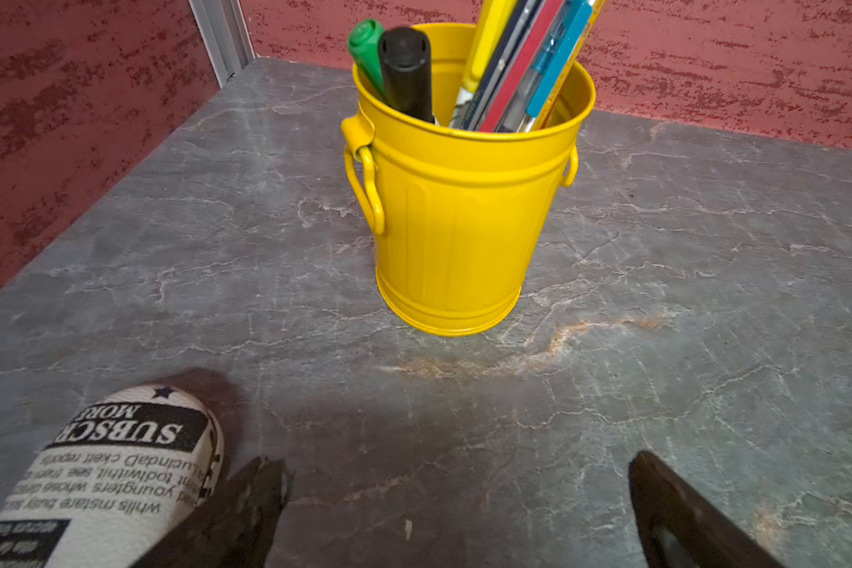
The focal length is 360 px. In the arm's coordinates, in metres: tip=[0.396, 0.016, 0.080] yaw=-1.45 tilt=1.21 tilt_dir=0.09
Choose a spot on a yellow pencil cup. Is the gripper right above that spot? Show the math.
Yellow pencil cup: pixel (464, 218)
Spot straight below the gripper: (436, 521)
Gap right in the image ≈ 0.004 m
Gap up in the image ≈ 0.079 m
Image right, in the arm's axes = (cos(yaw), sin(yaw)) = (cos(-1.45), sin(-1.45)) = (0.121, -0.993)
Image up, in the arm's axes = (-sin(yaw), cos(yaw)) = (0.993, 0.121)
Move = gap right × image right + gap up × image up = 0.004 × (0.121, -0.993) + 0.079 × (0.993, 0.121) = (0.079, 0.006) m
Goal = tip + move = (0.396, 0.016) + (0.079, 0.006) = (0.475, 0.022) m
Length of the move = √(0.079² + 0.006²) = 0.079 m
Lined up (within 0.02 m)? 0.079 ≥ 0.02, so no
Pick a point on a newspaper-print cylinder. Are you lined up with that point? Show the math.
Newspaper-print cylinder: pixel (113, 477)
Spot straight below the gripper: (436, 521)
Gap right in the image ≈ -0.108 m
Gap up in the image ≈ 0.004 m
Image right, in the arm's axes = (cos(yaw), sin(yaw)) = (cos(-1.45), sin(-1.45)) = (0.121, -0.993)
Image up, in the arm's axes = (-sin(yaw), cos(yaw)) = (0.993, 0.121)
Move = gap right × image right + gap up × image up = -0.108 × (0.121, -0.993) + 0.004 × (0.993, 0.121) = (-0.009, 0.108) m
Goal = tip + move = (0.396, 0.016) + (-0.009, 0.108) = (0.387, 0.124) m
Length of the move = √((-0.009)² + 0.108²) = 0.108 m
Lined up (within 0.02 m)? 0.108 ≥ 0.02, so no
